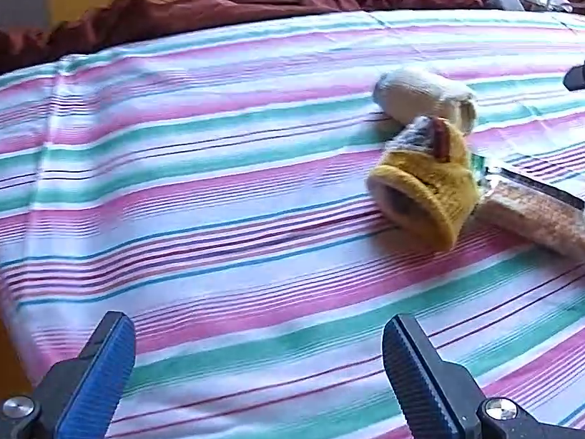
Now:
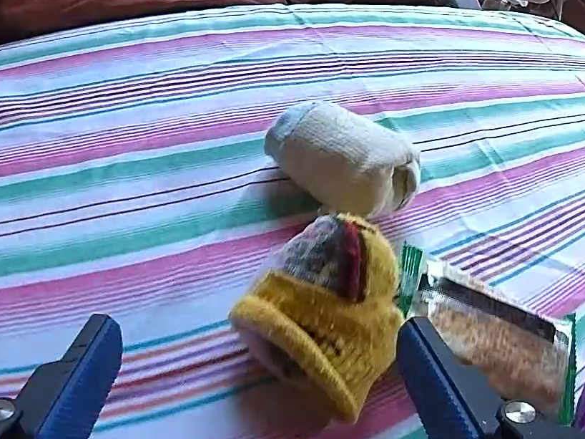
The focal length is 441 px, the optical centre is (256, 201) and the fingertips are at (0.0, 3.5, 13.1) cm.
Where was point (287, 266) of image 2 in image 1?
[399, 145]
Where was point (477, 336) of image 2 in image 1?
[527, 201]
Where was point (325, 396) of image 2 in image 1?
[432, 224]
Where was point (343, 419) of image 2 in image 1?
[445, 246]
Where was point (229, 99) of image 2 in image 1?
[339, 73]
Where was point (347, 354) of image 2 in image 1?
[443, 192]
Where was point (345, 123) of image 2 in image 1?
[425, 76]
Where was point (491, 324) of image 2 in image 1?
[536, 196]
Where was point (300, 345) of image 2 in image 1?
[414, 185]
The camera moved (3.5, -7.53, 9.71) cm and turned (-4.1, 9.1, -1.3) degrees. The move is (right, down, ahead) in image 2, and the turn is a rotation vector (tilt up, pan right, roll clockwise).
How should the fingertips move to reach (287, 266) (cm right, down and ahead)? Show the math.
In image 1: (399, 145)
Lens distortion: small
With the camera's turn undone = (399, 145) rotated by (4.1, -9.1, 1.3) degrees = (327, 118)
Disparity in y = 118 - 266 = -148 px
Pixels from centre = 118 - 201 = -83 px
Depth = (focal length * move down - pixels from centre * move ahead) / disparity = (441 * (-7.53) - (-83) * 9.71) / (-148) = (-3320.73 - (-805.93)) / (-148) = -2514.8 / (-148) = 17.0 cm
Right of the camera = (x - centre x) * depth / focal length = (287 - 256) * 17.0 / 441 = 1.2 cm
Down from the camera = (y - centre y) * depth / focal length = (266 - 201) * 17.0 / 441 = 2.5 cm
From the fingertips = (right, down, depth) - fingertips = (1.2, 2.5, 17.0) - (0.0, 3.5, 13.1) = (1.2, -1.0, 3.9) cm
Between the fingers? no
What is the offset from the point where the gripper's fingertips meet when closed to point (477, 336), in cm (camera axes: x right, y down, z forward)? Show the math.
In image 1: (527, 201)
Lens distortion: too large to triangulate
Estimated depth ~ 17.4 cm
Right of the camera ~ 9.9 cm
Down from the camera ~ 6.0 cm
From the fingertips = (right, down, depth) - fingertips = (9.9, 6.0, 17.4) - (0.0, 3.5, 13.1) = (9.9, 2.5, 4.3) cm
Between the fingers? no
